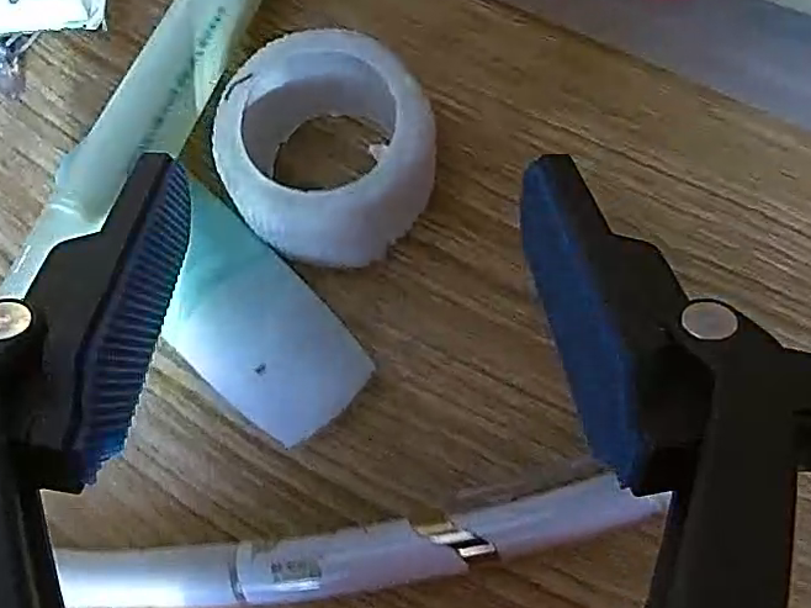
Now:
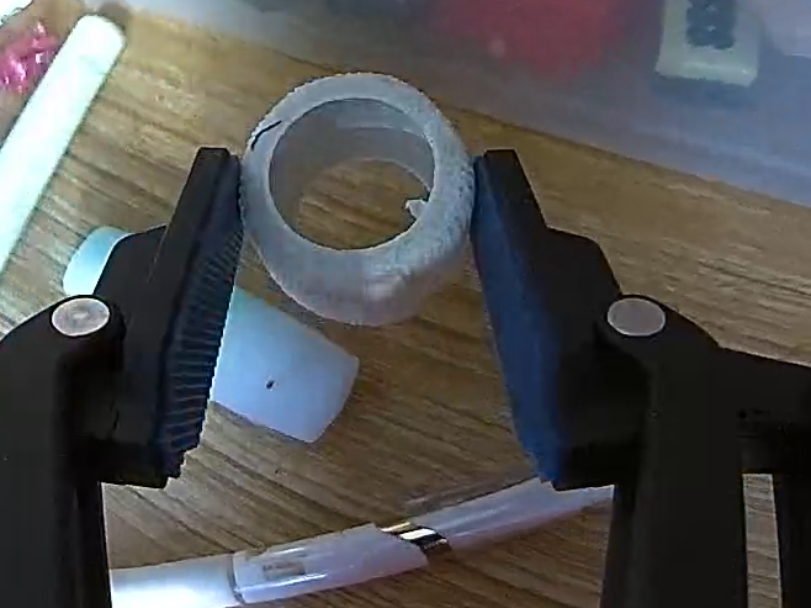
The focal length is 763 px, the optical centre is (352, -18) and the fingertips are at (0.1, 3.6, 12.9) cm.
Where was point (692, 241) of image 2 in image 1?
[786, 201]
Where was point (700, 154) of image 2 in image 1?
[805, 103]
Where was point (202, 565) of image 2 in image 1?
[201, 555]
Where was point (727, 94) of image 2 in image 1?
out of view
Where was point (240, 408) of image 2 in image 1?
[227, 393]
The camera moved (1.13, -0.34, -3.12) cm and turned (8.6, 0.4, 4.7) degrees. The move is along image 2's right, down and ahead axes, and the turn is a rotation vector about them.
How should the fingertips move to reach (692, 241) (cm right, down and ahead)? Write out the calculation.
Match in image 1: (786, 201)
Lens distortion: too large to triangulate
Depth ≈ 15.0 cm
Right of the camera ≈ 7.5 cm
Down from the camera ≈ 5.7 cm
From the fingertips = (right, down, depth) − fingertips = (7.5, 5.7, 15.0) − (0.1, 3.6, 12.9) = (7.4, 2.1, 2.1) cm
Would the fingertips close on that exact spot? no
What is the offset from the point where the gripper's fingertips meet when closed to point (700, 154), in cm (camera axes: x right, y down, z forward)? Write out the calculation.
Match in image 1: (805, 103)
Lens distortion: too large to triangulate
Depth ≈ 15.3 cm
Right of the camera ≈ 7.7 cm
Down from the camera ≈ 3.8 cm
From the fingertips = (right, down, depth) − fingertips = (7.7, 3.8, 15.3) − (0.1, 3.6, 12.9) = (7.6, 0.2, 2.4) cm
Would the fingertips close on that exact spot? no
